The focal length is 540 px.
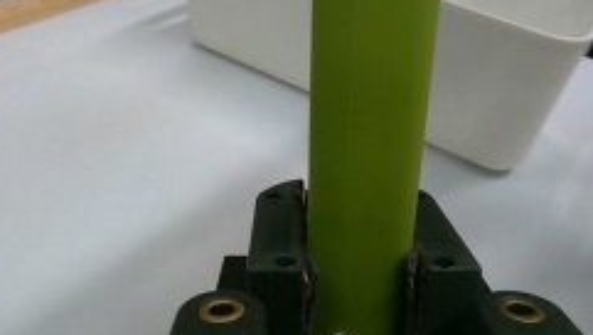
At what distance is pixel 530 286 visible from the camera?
27.0 centimetres

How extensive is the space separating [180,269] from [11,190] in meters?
0.108

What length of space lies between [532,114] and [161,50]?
0.881 ft

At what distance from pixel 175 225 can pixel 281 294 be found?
0.208 metres

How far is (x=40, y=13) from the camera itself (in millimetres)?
471

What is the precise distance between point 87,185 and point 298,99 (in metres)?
0.158

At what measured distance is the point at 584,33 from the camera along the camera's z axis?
0.339 meters

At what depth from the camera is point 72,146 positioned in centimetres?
31.7

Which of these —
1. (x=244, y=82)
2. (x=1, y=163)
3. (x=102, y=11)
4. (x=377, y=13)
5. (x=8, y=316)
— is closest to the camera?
(x=377, y=13)

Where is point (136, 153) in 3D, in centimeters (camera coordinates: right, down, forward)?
(-9.5, -0.8, 31.8)

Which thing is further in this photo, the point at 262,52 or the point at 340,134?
the point at 262,52

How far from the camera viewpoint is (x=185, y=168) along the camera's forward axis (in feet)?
1.025

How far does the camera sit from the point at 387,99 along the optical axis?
0.246ft

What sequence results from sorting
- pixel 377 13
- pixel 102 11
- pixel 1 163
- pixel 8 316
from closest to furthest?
pixel 377 13 → pixel 8 316 → pixel 1 163 → pixel 102 11

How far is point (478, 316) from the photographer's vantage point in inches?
2.88

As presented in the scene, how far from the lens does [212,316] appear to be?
71 mm

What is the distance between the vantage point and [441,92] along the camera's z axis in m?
0.325

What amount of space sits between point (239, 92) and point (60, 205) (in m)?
0.151

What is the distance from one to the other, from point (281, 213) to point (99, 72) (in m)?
0.326

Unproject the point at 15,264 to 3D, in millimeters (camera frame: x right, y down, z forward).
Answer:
(-132, 46, 245)

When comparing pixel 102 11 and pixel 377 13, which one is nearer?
pixel 377 13

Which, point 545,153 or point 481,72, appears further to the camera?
point 545,153

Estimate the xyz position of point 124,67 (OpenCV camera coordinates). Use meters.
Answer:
(-0.125, -0.072, 0.393)
